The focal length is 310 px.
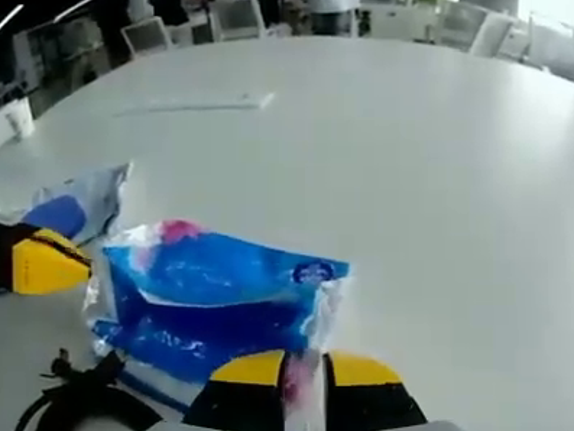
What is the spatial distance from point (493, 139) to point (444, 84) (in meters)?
0.198

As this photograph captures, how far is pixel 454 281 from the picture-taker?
0.541 ft

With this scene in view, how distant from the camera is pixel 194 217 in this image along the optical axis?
9.08 inches

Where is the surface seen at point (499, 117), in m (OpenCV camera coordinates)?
(0.294, -0.138, 0.336)

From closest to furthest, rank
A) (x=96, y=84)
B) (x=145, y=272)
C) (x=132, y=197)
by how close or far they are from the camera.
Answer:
(x=145, y=272), (x=132, y=197), (x=96, y=84)

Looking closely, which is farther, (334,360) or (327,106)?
(327,106)

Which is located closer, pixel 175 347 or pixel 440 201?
pixel 175 347

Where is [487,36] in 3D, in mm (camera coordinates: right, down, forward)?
(987, -900, 1088)

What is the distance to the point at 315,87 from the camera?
430 mm

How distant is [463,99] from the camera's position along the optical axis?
0.385 metres

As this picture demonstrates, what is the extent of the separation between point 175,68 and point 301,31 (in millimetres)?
2432

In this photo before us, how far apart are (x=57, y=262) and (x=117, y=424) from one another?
93 millimetres

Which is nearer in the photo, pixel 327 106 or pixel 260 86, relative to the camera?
pixel 327 106

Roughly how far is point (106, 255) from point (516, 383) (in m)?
0.239

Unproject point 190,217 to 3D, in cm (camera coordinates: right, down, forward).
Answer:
(-7.6, 0.2, 23.1)

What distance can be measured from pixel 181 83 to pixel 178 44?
107.97 inches

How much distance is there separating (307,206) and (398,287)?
93 millimetres

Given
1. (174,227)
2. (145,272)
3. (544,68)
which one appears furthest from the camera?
(544,68)

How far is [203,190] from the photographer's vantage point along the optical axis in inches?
10.11

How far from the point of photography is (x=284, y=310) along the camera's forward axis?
0.131 meters

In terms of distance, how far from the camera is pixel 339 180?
0.818ft

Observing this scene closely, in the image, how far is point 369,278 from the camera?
175 millimetres

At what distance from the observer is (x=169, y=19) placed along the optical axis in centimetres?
260.2
